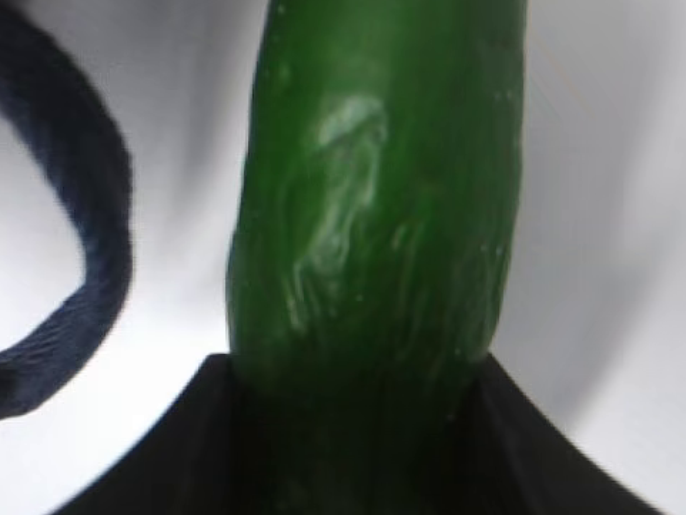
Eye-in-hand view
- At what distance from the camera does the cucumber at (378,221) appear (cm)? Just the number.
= 8.6
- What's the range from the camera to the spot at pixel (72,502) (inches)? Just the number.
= 3.0
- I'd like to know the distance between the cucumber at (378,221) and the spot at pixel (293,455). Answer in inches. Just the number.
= 1.5
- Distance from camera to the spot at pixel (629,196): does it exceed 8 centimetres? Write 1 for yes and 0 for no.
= 1
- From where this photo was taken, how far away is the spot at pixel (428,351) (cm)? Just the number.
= 9.4
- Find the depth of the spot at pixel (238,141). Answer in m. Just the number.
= 0.198
